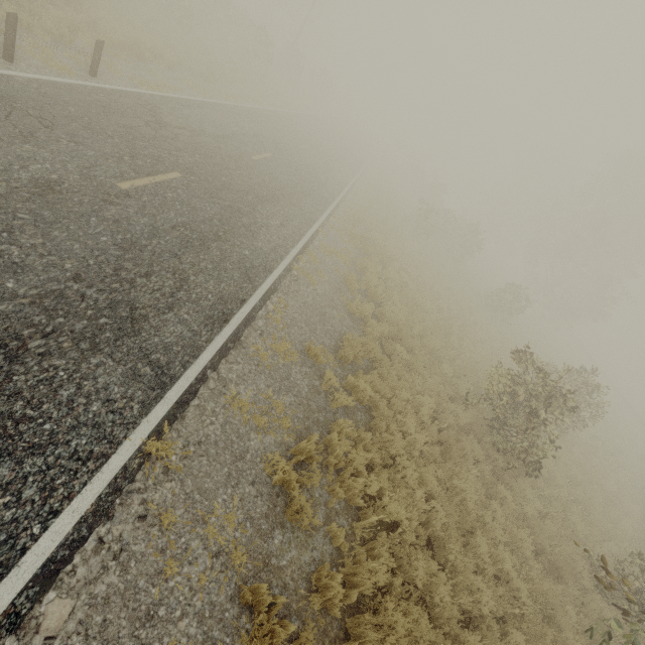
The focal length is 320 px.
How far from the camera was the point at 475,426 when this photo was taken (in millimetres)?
10047

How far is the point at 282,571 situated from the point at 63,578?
2469mm

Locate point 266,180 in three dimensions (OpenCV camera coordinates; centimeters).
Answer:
(-214, -543, 1237)

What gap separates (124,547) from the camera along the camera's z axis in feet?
11.5

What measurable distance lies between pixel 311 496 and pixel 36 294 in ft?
16.4

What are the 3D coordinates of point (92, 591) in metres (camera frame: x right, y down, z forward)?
(-2.25, 2.63, 3.15)

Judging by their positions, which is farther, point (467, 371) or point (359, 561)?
point (467, 371)

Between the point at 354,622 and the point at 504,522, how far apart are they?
5515 millimetres

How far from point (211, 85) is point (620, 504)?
90.4 feet

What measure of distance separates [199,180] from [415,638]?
424 inches

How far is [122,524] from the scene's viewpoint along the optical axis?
3.61 m

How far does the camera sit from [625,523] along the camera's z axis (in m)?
12.8

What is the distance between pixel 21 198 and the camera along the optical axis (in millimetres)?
5152

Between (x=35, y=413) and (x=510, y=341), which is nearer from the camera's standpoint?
(x=35, y=413)

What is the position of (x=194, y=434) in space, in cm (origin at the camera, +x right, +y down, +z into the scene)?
(-189, 165, 475)

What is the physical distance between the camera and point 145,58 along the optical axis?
13.1 metres

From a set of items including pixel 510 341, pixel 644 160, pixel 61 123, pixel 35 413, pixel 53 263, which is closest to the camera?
pixel 35 413

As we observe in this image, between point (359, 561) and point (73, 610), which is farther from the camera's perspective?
point (359, 561)

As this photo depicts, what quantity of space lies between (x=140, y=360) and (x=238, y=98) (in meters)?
19.8

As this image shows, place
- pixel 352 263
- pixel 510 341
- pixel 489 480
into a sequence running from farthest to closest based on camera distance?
pixel 510 341, pixel 352 263, pixel 489 480

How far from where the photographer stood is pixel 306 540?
15.7 ft

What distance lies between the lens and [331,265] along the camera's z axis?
11766 millimetres

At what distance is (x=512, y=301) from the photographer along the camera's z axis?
23.8 meters
